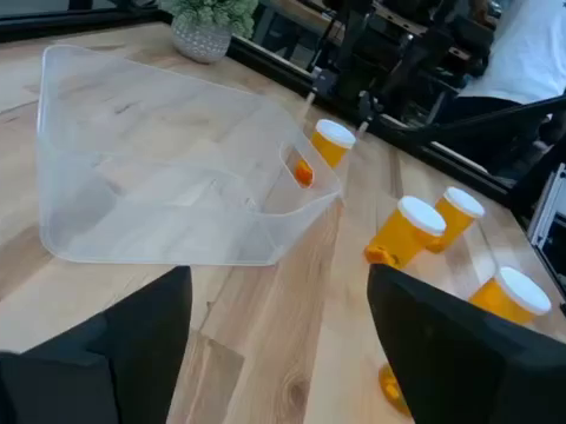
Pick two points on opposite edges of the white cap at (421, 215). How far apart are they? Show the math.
True span: about 4.3 cm
Edges: (400, 201), (443, 230)
Span in pixels = sqrt((443 - 400)^2 + (230 - 201)^2) = 52 px
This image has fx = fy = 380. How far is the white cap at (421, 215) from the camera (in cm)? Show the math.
Depth = focal length * true span / span in pixels = 380 * 4.3 / 52 = 31.4 cm
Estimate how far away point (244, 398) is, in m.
0.211
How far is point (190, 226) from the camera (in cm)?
24.1
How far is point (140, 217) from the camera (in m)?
0.223
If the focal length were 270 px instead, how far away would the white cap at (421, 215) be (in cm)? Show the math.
Depth = focal length * true span / span in pixels = 270 * 4.3 / 52 = 22.3 cm
